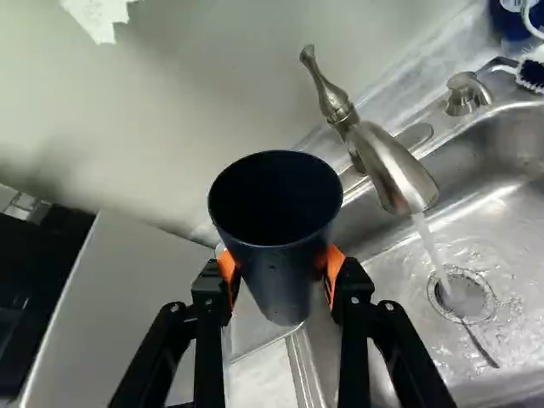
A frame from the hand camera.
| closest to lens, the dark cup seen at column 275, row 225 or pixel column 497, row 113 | the dark cup seen at column 275, row 225 |
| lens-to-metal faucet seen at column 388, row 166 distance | 20.0 centimetres |
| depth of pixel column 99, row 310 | 32.7 centimetres |
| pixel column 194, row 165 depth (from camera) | 47.4 centimetres |
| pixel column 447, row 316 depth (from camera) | 40.8 centimetres |
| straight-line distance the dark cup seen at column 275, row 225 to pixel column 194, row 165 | 37.5 centimetres |
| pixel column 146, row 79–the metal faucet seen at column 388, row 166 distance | 39.9 centimetres |
